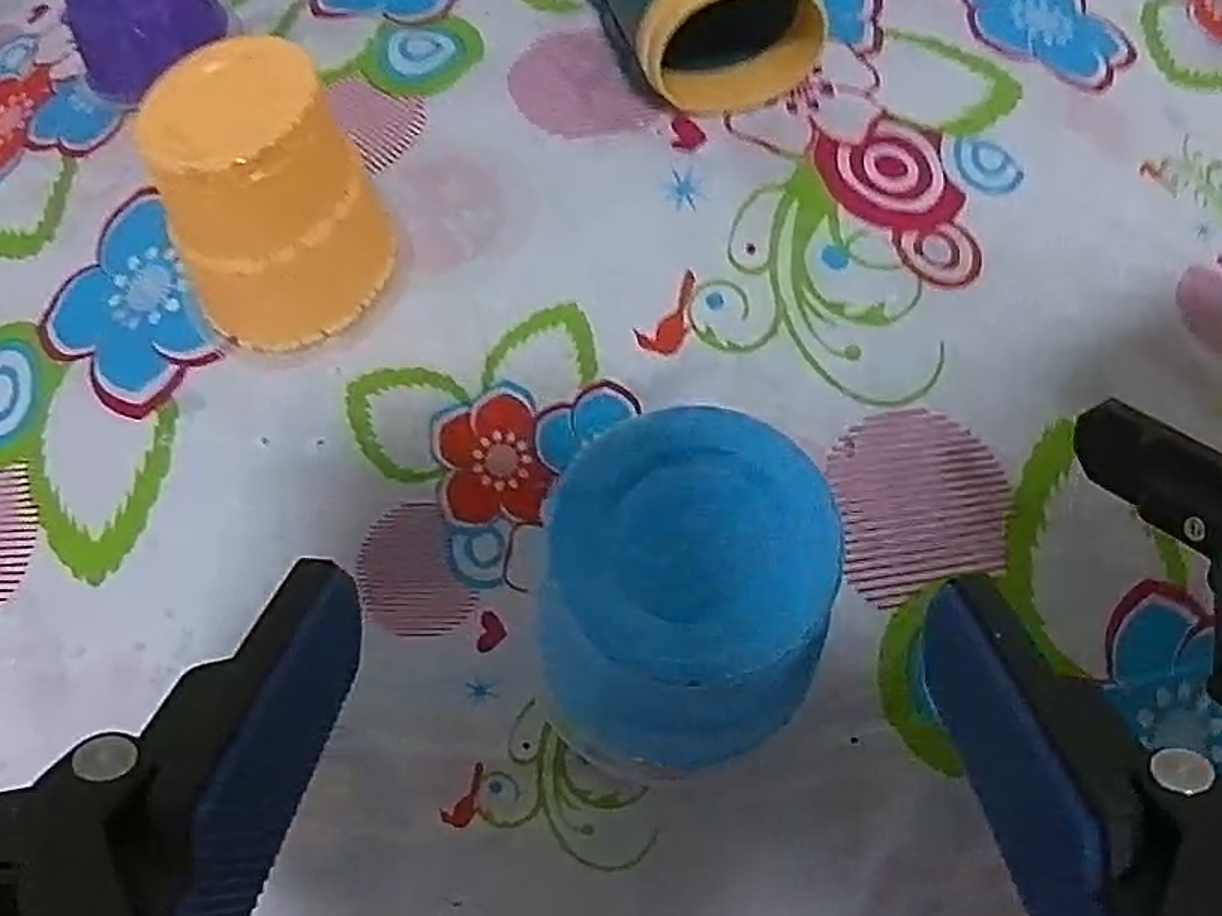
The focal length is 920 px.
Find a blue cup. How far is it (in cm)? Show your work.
Location: (687, 601)
Edges: (543, 571), (833, 608)
Size in the image = √((833 − 543)² + (608 − 571)²) = 292 px
Actual size ≈ 5.1 cm
Distance = focal length × actual size ÷ size in the image = 920 × 5.1 ÷ 292 = 16.1 cm
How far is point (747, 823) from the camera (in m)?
0.20
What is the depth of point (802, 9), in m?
0.32
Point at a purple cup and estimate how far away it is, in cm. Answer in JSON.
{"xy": [132, 8], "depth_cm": 30.2}
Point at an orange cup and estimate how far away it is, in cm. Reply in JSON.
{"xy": [266, 213], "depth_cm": 22.8}
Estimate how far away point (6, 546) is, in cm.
23.5
